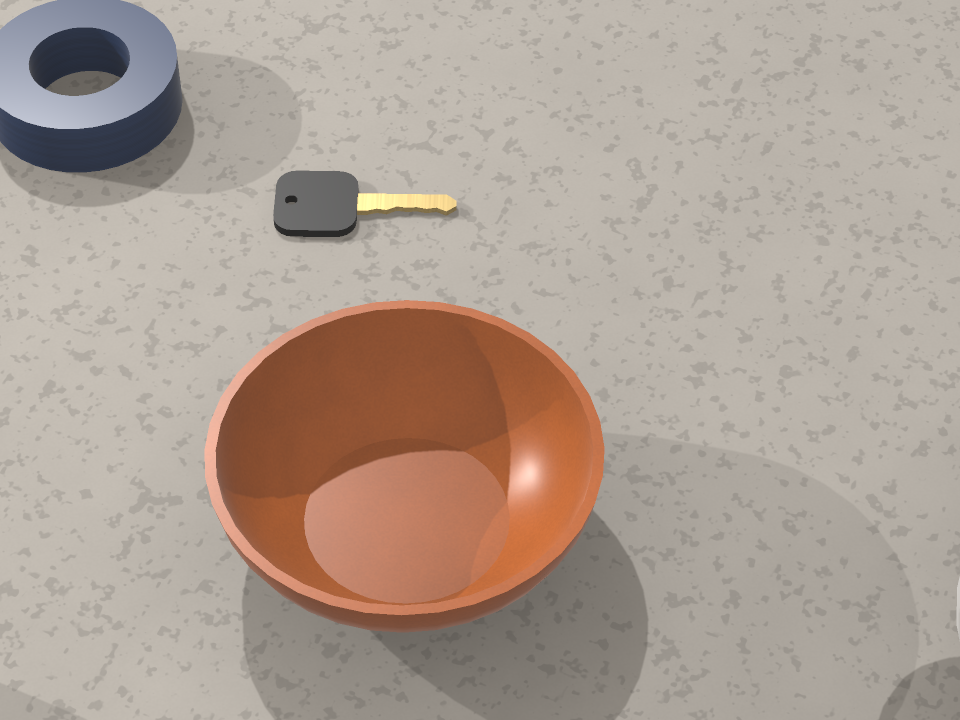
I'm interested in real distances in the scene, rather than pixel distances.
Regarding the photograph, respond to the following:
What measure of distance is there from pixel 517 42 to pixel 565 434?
0.607ft

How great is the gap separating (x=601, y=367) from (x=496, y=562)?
3.15 inches

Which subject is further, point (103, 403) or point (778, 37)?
point (778, 37)

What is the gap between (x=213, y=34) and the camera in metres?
0.806

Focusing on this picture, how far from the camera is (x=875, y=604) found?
2.161 feet

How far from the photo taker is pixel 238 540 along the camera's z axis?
629mm

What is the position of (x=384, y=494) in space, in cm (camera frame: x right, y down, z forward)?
(-2.7, 3.8, 67.7)

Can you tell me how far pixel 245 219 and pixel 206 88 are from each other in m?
0.061

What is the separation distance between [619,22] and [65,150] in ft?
0.623

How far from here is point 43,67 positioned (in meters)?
0.783

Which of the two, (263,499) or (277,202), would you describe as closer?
(263,499)

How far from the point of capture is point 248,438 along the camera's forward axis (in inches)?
26.33

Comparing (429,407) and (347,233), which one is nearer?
(429,407)

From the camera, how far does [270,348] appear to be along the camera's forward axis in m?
0.671

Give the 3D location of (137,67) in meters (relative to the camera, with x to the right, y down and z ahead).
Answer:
(-0.108, -0.093, 0.768)

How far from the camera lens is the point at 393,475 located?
0.682 m

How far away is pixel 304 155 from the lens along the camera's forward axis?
770 mm

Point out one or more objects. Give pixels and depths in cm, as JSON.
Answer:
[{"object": "key", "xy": [339, 203], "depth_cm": 75.2}]
